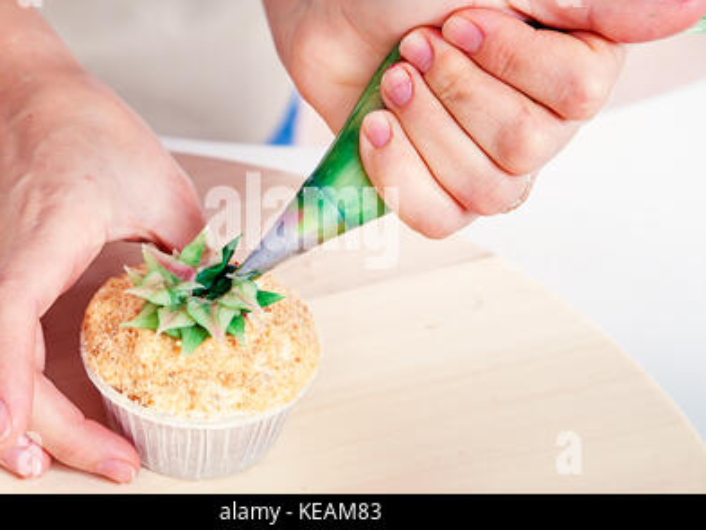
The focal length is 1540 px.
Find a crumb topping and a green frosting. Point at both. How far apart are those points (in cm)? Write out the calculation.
Crumb topping: at (205, 367), depth: about 45.3 cm
Green frosting: at (194, 293), depth: about 47.1 cm
Difference across the image: about 2.1 cm
Depth difference = 47.1 - 45.3 = 1.8 cm
Total distance = sqrt(difference across the image^2 + depth difference^2) = sqrt(2.1^2 + 1.8^2) = 2.8 cm
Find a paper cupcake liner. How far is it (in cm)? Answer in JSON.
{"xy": [191, 437], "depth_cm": 45.3}
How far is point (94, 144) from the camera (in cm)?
51.2
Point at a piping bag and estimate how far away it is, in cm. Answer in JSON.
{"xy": [327, 193], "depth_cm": 45.0}
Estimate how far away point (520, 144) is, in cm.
44.0
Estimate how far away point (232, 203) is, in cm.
58.7
